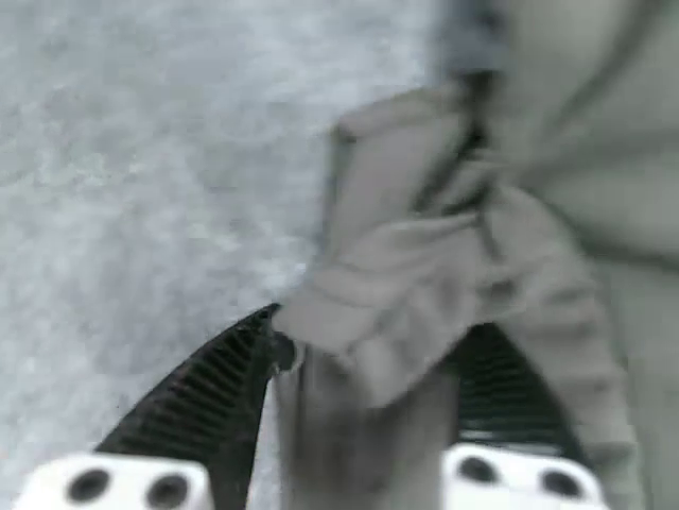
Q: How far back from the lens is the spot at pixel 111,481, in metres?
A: About 0.072 metres.
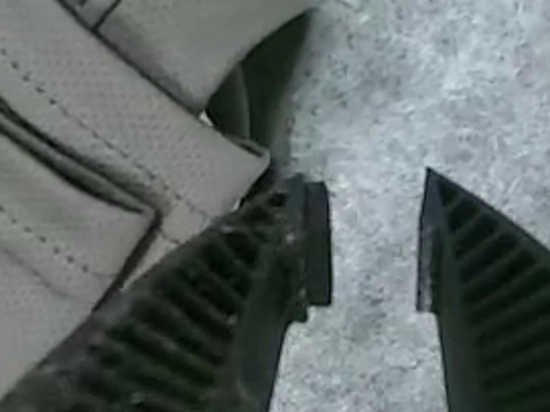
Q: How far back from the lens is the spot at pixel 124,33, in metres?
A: About 0.154 metres.
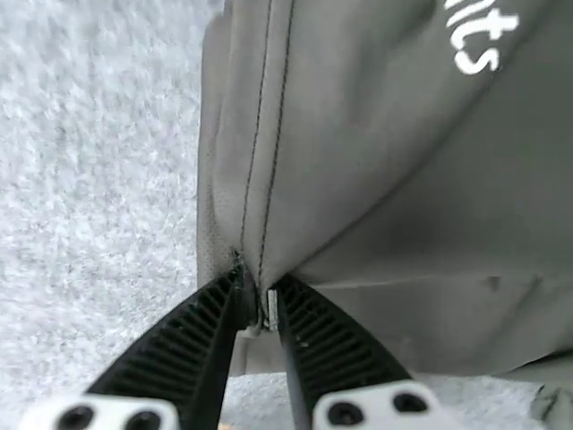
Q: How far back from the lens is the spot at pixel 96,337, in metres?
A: About 0.220 metres.
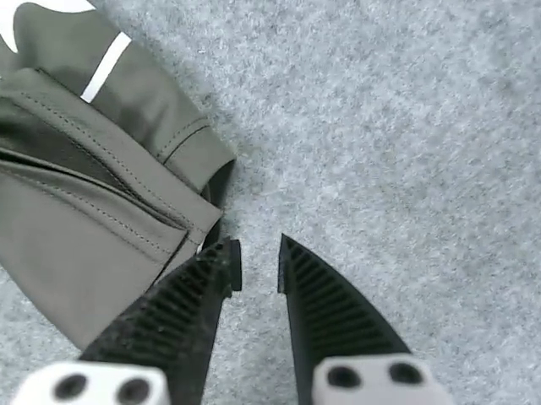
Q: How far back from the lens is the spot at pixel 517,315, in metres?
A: About 0.232 metres.
